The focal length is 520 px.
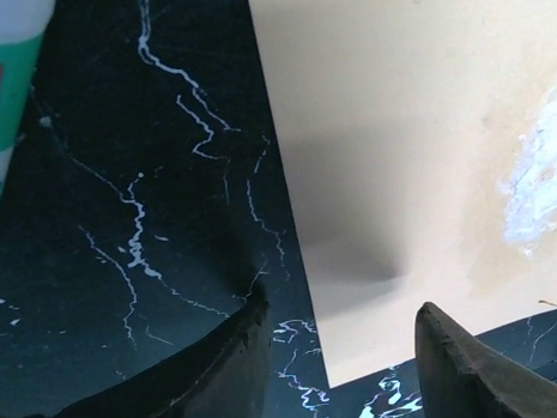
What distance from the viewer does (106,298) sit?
0.129 m

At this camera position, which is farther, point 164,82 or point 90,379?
point 90,379

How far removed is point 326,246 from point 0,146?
80 mm

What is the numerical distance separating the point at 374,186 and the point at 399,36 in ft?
0.125

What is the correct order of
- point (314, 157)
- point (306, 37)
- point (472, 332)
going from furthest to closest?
point (472, 332), point (314, 157), point (306, 37)

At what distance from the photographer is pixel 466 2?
88 mm

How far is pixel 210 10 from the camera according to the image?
0.081 m

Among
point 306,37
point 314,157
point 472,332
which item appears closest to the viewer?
point 306,37

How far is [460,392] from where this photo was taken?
0.084m

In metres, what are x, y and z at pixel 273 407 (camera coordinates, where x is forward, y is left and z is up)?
(0.214, 0.002, -0.084)

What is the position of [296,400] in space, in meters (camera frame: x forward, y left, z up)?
(0.216, -0.008, -0.081)

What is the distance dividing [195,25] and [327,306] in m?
0.099

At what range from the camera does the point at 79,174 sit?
0.324ft

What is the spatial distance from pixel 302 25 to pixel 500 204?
0.277 ft

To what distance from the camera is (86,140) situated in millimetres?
94

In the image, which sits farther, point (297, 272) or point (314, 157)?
point (297, 272)

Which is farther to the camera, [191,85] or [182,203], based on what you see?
[182,203]

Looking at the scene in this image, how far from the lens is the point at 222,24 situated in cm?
8.3

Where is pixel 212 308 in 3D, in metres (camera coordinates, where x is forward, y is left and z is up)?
(0.144, 0.018, -0.027)

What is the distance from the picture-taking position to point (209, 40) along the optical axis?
85 mm

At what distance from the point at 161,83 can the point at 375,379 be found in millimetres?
175

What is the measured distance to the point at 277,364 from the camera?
0.600ft

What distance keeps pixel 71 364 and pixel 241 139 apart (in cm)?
8.7
